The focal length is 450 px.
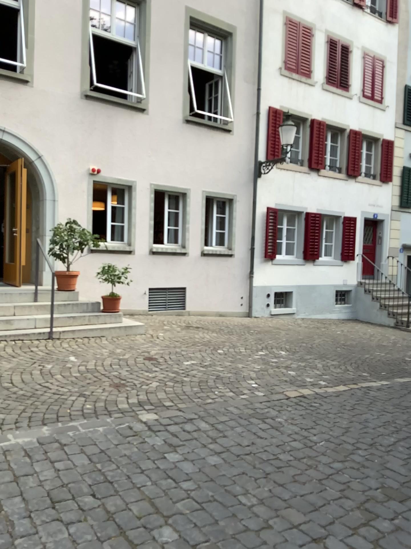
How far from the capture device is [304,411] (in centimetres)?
446

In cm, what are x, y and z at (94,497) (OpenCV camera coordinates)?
(-64, 128, 259)

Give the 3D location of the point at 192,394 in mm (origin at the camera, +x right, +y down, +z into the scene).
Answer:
(-145, 1282, 4766)

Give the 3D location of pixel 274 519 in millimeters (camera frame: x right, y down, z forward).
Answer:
(376, 1366, 2512)

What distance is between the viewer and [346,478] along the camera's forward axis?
3.06 meters

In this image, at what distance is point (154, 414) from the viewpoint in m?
4.10

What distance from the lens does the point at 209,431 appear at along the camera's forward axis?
3795 millimetres

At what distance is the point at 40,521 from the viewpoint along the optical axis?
7.66 feet

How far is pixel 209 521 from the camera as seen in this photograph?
2.44m

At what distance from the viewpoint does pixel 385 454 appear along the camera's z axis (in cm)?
349

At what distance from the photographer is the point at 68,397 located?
435 centimetres

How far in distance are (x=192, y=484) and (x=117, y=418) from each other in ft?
4.22

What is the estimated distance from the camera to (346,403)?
4828 millimetres

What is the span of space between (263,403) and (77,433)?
1.96 m
